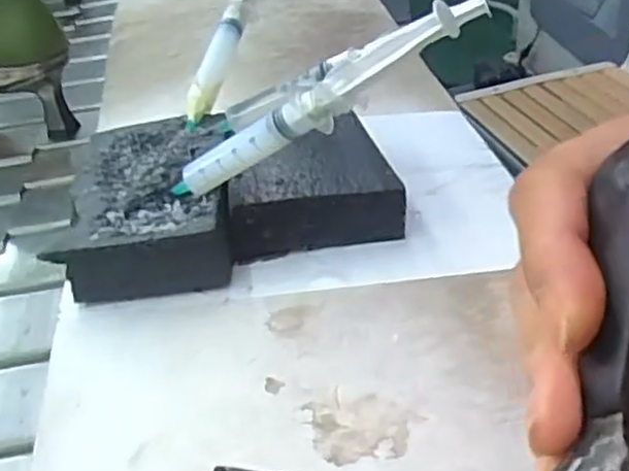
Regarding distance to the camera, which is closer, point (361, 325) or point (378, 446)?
point (378, 446)

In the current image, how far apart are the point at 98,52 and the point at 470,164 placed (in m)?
0.522

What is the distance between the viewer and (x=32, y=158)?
608 mm

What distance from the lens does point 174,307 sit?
1.148 ft

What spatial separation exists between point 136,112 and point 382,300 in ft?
0.933

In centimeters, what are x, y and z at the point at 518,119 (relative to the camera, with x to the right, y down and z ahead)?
(31.0, -17.7, 109.6)

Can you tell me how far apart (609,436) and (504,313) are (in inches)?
6.48

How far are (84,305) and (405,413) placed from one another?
164mm

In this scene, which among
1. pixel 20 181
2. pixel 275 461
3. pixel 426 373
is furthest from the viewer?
pixel 20 181

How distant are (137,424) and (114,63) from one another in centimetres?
39.8

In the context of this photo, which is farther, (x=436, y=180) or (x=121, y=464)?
(x=436, y=180)

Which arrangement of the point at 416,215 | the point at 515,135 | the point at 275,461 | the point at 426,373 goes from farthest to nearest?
the point at 515,135 → the point at 416,215 → the point at 426,373 → the point at 275,461

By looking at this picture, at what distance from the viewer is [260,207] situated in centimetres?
35.7

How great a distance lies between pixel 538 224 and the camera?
181 mm

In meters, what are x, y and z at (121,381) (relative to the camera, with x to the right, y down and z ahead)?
(-0.082, 0.062, 0.311)

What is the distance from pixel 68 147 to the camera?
0.621 m

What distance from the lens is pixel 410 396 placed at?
11.52 inches

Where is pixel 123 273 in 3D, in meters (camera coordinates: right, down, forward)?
(-0.090, 0.018, 0.345)

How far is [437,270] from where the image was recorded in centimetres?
35.5

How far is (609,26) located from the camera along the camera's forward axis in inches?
60.56

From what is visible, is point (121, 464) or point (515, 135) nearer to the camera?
point (121, 464)

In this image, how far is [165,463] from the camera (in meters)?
0.276

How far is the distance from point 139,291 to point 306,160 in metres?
0.108
